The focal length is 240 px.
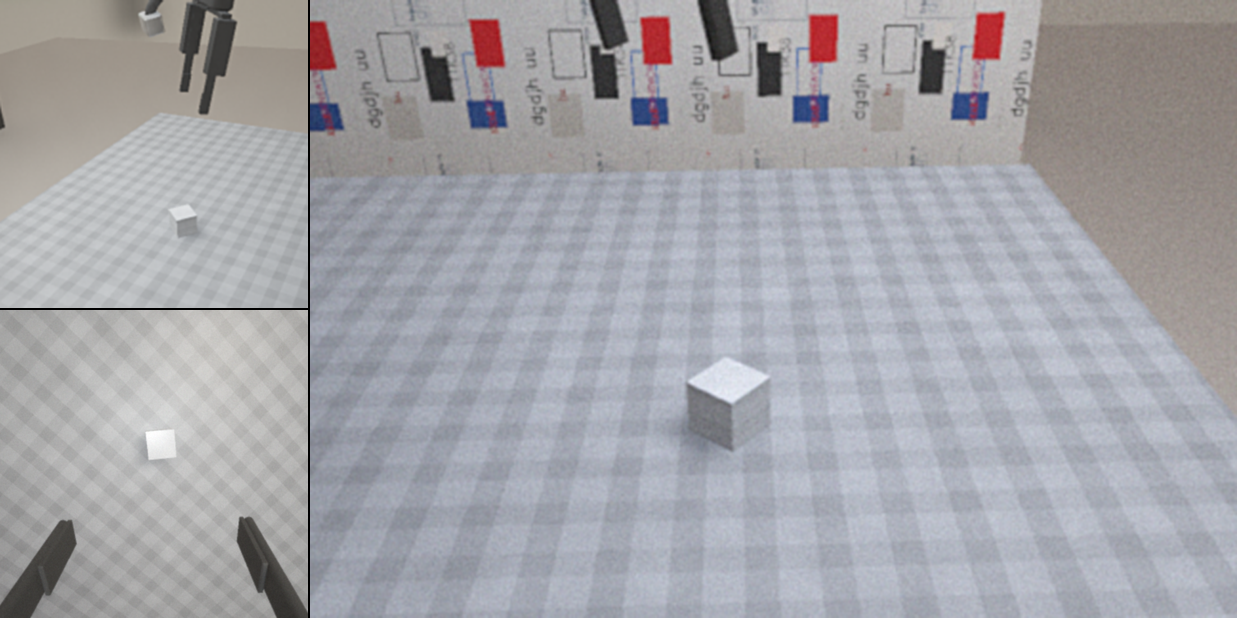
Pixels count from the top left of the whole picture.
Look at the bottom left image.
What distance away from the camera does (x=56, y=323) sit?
295 millimetres

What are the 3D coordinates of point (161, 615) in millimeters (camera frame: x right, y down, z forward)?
(12, 243, 380)

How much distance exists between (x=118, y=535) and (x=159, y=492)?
8.9 centimetres

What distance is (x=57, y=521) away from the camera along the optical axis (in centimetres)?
34.3

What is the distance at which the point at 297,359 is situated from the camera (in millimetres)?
312

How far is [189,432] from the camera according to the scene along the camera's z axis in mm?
326

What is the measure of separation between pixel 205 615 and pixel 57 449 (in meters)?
0.347

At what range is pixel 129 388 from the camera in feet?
1.024

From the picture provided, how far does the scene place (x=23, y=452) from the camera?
32.3 cm

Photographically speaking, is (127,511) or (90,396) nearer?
(90,396)

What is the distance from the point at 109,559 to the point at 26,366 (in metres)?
0.286

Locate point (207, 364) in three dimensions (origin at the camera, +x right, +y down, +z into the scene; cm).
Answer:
(7.1, -13.2, 31.0)

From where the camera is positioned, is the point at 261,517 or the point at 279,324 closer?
the point at 279,324

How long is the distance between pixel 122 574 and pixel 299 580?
0.946ft

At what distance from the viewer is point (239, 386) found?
317 mm

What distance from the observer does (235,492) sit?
0.345m

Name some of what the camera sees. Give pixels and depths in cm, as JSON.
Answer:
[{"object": "cube", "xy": [161, 443], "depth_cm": 29.2}]
